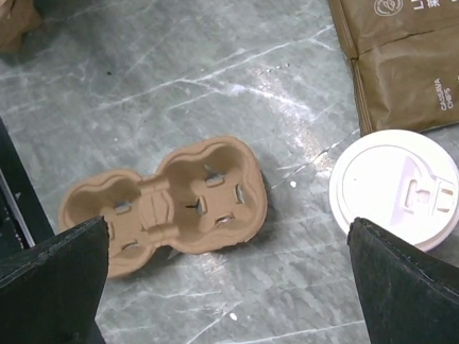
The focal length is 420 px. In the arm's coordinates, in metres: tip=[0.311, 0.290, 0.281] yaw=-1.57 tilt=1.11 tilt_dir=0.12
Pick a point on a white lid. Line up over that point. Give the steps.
White lid: pixel (395, 189)
Going straight down, the gripper lands at: (307, 253)
Gap right in the image ≈ 0.073 m
Gap up in the image ≈ 0.038 m
Image right, in the arm's axes = (cos(yaw), sin(yaw)) = (cos(-1.57), sin(-1.57)) = (0.001, -1.000)
Image up, in the arm's axes = (-sin(yaw), cos(yaw)) = (1.000, 0.001)
Move = gap right × image right + gap up × image up = 0.073 × (0.001, -1.000) + 0.038 × (1.000, 0.001) = (0.038, -0.073) m
Target = tip + move = (0.311, 0.290) + (0.038, -0.073) = (0.349, 0.217) m
Length of the move = √(0.038² + (-0.073)²) = 0.082 m
Already lined up (within 0.02 m)? 0.082 ≥ 0.02, so no
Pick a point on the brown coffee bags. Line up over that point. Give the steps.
Brown coffee bags: pixel (448, 29)
Going straight down, the gripper lands at: (307, 253)
Gap right in the image ≈ 0.139 m
Gap up in the image ≈ 0.199 m
Image right, in the arm's axes = (cos(yaw), sin(yaw)) = (cos(-1.57), sin(-1.57)) = (0.001, -1.000)
Image up, in the arm's axes = (-sin(yaw), cos(yaw)) = (1.000, 0.001)
Move = gap right × image right + gap up × image up = 0.139 × (0.001, -1.000) + 0.199 × (1.000, 0.001) = (0.199, -0.139) m
Target = tip + move = (0.311, 0.290) + (0.199, -0.139) = (0.510, 0.151) m
Length of the move = √(0.199² + (-0.139)²) = 0.243 m
Already lined up (within 0.02 m)? 0.243 ≥ 0.02, so no
